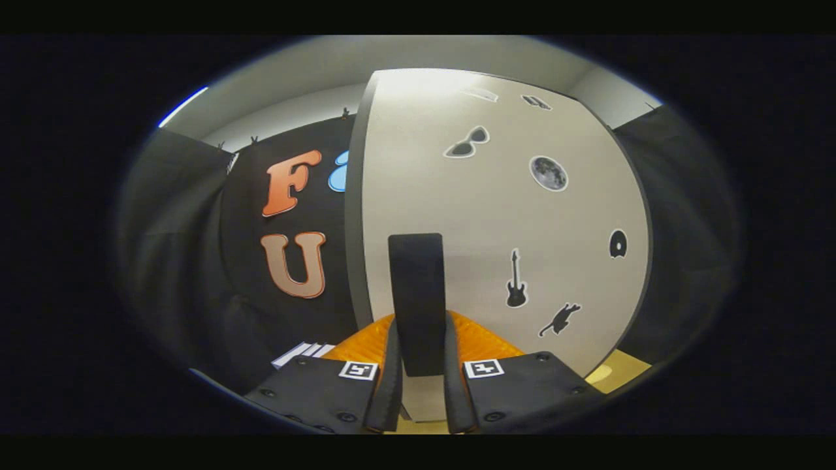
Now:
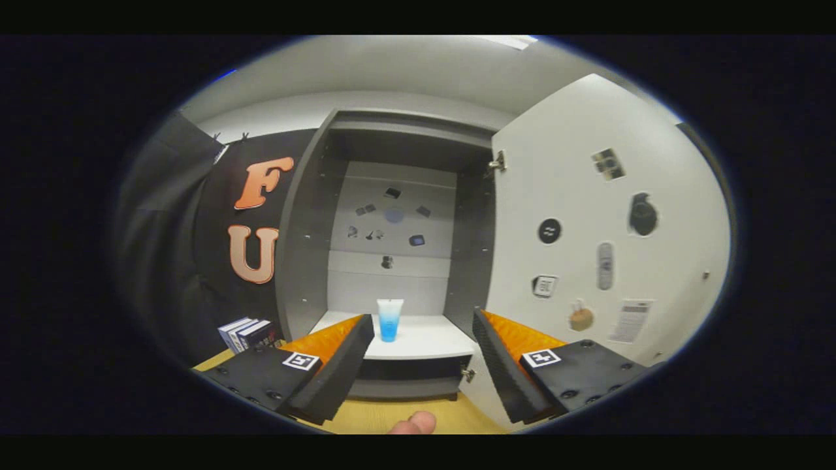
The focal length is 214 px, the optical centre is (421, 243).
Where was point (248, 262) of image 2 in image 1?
[292, 275]
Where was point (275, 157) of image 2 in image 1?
[298, 153]
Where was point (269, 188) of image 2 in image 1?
[299, 187]
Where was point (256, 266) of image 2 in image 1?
[302, 279]
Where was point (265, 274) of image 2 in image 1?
[316, 287]
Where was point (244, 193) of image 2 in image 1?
[270, 198]
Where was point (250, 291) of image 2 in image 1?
[303, 308]
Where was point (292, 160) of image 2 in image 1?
[319, 153]
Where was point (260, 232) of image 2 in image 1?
[299, 239]
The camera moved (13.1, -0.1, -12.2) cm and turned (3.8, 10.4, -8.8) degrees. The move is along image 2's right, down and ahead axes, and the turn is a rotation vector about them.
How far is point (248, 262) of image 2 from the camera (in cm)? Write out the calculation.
Match in image 1: (292, 275)
Lens distortion: too large to triangulate
Depth by eye: about 70.4 cm
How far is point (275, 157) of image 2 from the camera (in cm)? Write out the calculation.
Match in image 1: (298, 153)
Lens distortion: too large to triangulate
Depth by eye: about 76.2 cm
